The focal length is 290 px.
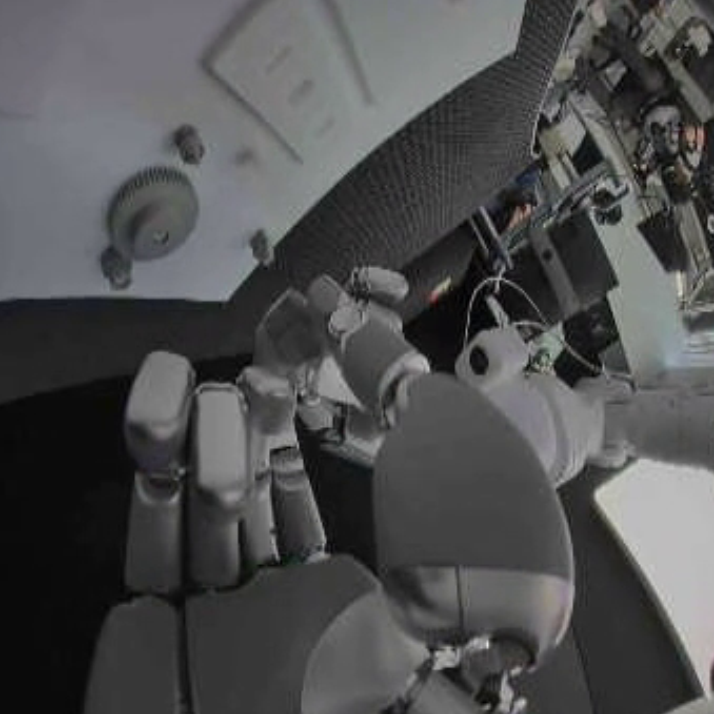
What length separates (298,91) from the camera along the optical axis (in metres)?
0.15

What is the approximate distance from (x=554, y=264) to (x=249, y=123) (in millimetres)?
1286

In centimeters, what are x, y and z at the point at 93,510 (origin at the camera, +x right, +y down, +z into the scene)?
(-50.7, 22.7, 35.9)

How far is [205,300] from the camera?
0.936 ft

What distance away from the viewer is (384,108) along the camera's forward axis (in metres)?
0.20

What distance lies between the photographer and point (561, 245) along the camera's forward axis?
1037 mm

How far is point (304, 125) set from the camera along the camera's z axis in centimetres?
17.2

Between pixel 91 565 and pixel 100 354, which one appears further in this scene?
pixel 91 565

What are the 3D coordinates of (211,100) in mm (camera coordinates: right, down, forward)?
(-75, -115, 120)

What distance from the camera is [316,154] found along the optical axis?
0.682 ft

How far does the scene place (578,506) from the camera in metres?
1.69

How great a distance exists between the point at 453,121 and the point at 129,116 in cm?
30.4

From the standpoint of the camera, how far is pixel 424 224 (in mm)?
514

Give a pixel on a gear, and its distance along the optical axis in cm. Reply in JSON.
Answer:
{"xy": [152, 209], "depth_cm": 13.3}

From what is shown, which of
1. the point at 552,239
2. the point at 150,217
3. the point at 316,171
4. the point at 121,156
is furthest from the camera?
the point at 552,239

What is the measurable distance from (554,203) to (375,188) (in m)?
1.14

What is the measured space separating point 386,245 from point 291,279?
196 mm

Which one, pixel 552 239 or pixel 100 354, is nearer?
pixel 100 354
